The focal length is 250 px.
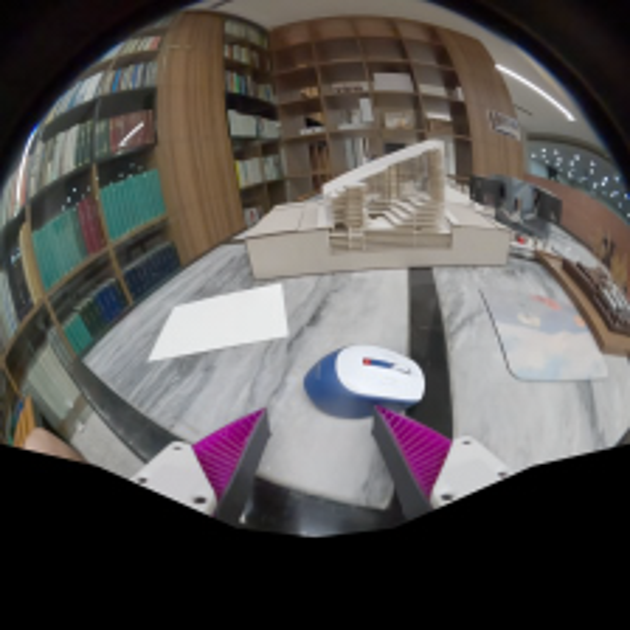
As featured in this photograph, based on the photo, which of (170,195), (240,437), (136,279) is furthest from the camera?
(170,195)

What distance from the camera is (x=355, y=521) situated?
0.122 metres

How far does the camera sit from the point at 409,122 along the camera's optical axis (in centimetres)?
215.4

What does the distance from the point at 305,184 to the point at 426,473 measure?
355.3 centimetres

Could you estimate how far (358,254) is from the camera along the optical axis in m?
0.421

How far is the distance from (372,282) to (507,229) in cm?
33.5

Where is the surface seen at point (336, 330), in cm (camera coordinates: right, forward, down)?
(2.6, 30.5, 2.0)

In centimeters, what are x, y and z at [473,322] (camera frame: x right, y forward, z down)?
(21.6, 28.5, 1.0)

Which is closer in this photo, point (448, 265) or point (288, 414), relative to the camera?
point (288, 414)

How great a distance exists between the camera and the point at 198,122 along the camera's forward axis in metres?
1.148

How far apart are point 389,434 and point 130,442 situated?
0.840 feet

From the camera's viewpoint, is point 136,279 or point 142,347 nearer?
point 142,347

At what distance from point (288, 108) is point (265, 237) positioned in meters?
3.009

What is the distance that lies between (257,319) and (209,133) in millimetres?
1771

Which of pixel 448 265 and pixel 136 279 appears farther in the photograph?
pixel 136 279

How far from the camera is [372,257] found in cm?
42.4

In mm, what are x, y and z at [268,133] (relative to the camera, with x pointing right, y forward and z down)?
(-485, 1998, -1872)

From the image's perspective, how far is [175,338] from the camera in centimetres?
32.4

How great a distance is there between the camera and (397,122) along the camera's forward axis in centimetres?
220.9

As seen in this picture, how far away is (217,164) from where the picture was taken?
147.7 centimetres

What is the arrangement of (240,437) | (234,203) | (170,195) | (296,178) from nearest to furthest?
(240,437) < (170,195) < (234,203) < (296,178)

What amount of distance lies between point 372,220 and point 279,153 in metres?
2.616

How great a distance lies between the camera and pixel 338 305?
0.354 meters
